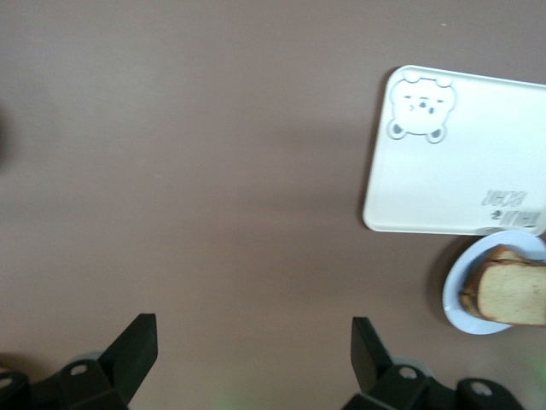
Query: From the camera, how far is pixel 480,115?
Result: Approximately 54.3 cm
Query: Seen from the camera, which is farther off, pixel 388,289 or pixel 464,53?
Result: Pixel 388,289
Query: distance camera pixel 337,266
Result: Approximately 58.7 cm
